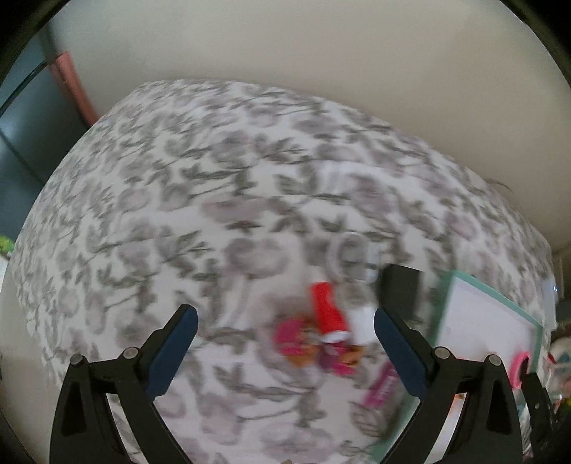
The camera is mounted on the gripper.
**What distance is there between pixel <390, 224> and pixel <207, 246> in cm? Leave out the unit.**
21.8

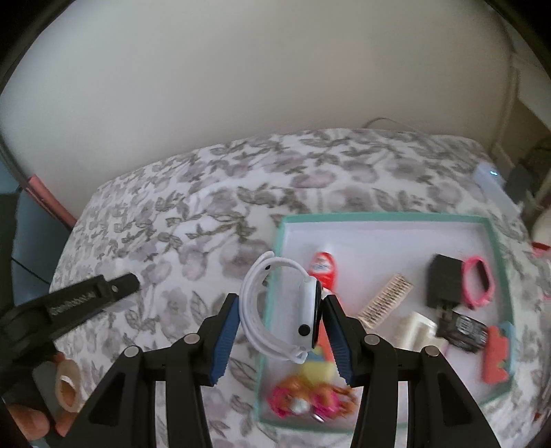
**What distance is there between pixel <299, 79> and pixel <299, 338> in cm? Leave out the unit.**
44.6

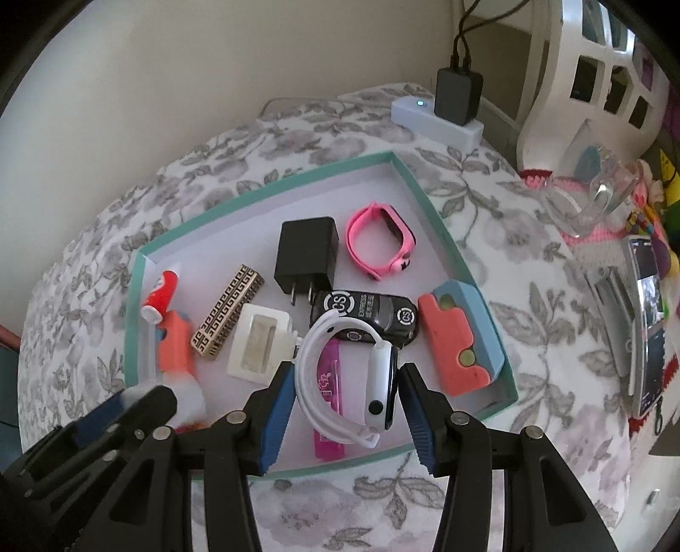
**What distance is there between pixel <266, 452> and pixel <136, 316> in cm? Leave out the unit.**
23.4

